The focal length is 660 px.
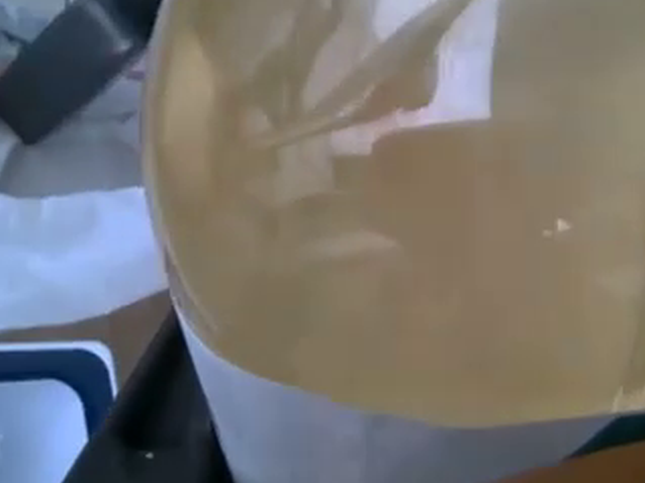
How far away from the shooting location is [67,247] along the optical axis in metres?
0.264

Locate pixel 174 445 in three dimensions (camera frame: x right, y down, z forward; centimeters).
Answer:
(-1.8, 2.6, 8.2)

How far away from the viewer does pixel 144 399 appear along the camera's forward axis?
89 mm

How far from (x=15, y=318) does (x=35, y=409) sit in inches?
1.37

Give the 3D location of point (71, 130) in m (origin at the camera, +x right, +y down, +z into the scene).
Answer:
(-0.144, -0.064, 0.393)

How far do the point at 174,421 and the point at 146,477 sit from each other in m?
0.010

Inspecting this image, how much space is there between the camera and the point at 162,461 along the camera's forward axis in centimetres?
7.9

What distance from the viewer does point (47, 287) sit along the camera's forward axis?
25.7 centimetres

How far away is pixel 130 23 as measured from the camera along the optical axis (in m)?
0.316

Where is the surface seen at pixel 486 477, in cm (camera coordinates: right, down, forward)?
(1.7, 2.4, 6.4)

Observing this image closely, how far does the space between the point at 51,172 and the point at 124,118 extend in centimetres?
7.5

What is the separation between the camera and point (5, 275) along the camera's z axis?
0.244 metres

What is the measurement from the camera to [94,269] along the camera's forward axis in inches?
10.77

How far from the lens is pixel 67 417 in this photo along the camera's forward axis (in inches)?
10.00

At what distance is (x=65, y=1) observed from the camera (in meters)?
0.382
